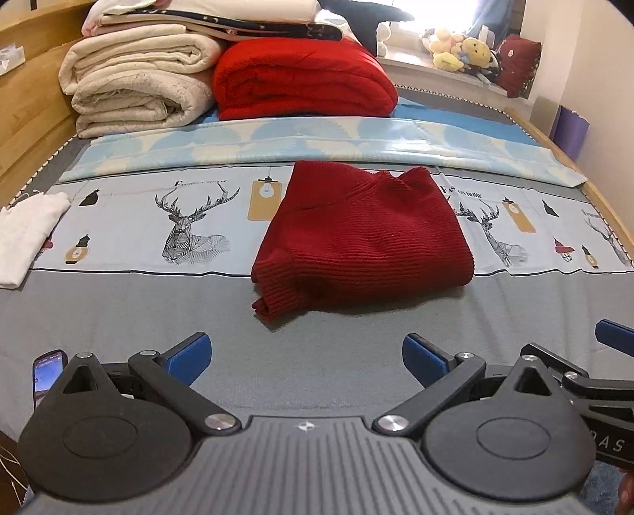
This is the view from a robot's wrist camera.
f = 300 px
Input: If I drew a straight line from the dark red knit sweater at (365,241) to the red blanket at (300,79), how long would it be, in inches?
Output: Approximately 25 inches
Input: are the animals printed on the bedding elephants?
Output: no, the animals printed on it are deer with antlers.
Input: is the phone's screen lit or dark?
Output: lit up
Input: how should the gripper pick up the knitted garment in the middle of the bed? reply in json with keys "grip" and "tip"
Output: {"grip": "gentle pinch through several layers", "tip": "lift slowly so it doesn't unfold or snag the knit"}
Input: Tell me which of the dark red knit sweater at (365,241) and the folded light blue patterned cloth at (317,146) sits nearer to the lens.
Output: The dark red knit sweater
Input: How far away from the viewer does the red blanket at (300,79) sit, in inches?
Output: Approximately 30 inches
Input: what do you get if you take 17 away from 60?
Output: 43
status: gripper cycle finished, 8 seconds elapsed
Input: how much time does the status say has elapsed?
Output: 8 seconds
